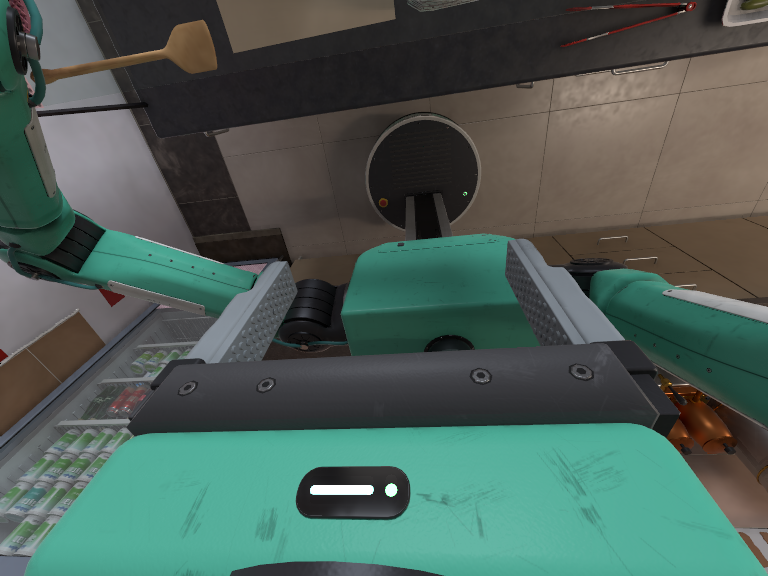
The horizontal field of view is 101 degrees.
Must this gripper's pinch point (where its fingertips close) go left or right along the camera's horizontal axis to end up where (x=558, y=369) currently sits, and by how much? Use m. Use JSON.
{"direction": "right", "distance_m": 0.032}

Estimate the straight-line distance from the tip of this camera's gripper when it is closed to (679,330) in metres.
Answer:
0.33

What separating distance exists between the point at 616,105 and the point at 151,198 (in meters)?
2.55

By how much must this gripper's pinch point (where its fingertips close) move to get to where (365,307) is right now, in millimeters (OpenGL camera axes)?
(-34, -40, -310)

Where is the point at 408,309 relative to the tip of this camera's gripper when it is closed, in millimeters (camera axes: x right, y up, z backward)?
(30, -42, -297)

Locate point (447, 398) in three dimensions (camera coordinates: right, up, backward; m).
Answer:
(0.013, -0.023, -0.066)

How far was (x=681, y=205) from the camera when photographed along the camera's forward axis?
1.82m

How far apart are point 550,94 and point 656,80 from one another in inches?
19.01

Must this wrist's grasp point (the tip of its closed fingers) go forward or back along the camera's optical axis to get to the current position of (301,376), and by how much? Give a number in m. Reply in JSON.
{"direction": "back", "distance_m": 0.087}

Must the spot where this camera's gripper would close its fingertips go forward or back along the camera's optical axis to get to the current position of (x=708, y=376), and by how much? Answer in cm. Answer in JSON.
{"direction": "forward", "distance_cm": 12.0}

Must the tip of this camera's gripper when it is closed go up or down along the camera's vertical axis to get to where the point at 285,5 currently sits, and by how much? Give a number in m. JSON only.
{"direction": "up", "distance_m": 0.367}

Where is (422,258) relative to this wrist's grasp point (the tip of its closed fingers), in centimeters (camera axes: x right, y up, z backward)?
(6.5, 4.4, -41.7)

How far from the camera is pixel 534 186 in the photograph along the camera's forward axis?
1.81m

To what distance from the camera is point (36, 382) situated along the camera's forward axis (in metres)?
1.22

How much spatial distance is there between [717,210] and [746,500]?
5.012 ft

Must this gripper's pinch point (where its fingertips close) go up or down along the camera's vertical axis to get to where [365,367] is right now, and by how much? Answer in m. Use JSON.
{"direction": "down", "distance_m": 0.030}

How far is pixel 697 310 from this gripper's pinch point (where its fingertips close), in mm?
341

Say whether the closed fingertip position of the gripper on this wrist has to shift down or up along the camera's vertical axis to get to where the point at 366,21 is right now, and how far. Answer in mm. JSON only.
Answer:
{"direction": "up", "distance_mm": 349}

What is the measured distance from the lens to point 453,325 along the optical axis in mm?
470

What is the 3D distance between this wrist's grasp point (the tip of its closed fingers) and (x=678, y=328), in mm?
330
